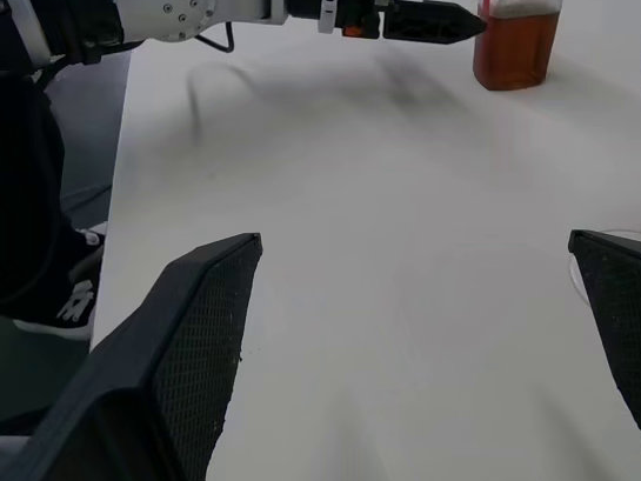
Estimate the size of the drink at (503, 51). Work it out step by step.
Actual size ≈ 5.5 cm
Opposite edges: (475, 51), (551, 51)
Size in the image = 551 - 475 = 76 px
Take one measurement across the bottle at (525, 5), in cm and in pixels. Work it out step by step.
Actual size ≈ 5.7 cm
Opposite edges: (480, 1), (559, 8)
Size in the image = √((559 - 480)² + (8 - 1)²) = 79 px
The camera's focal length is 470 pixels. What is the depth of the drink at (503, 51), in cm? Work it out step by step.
Distance from the camera = focal length · actual size / size in the image = 470 · 5.5 / 76 = 34.0 cm
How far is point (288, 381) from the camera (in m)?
0.191
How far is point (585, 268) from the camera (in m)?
0.099
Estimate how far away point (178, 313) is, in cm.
6.5
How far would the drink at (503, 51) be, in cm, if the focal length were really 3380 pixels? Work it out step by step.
Distance from the camera = focal length · actual size / size in the image = 3380 · 5.5 / 76 = 244.6 cm
